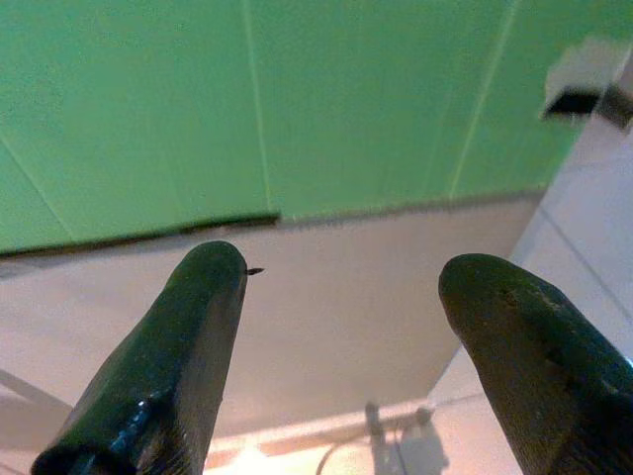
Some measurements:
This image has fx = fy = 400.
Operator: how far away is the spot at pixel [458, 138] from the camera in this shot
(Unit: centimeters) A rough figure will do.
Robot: approx. 26 cm
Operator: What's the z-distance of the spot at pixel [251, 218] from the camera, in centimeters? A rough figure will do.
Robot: approx. 28 cm
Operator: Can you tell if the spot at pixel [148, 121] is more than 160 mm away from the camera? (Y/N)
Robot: Y
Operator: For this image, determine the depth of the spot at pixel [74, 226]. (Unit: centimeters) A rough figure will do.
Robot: approx. 25 cm
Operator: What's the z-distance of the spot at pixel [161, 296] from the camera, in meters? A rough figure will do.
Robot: approx. 0.07 m
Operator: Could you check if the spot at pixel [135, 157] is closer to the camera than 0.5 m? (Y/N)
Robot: Y
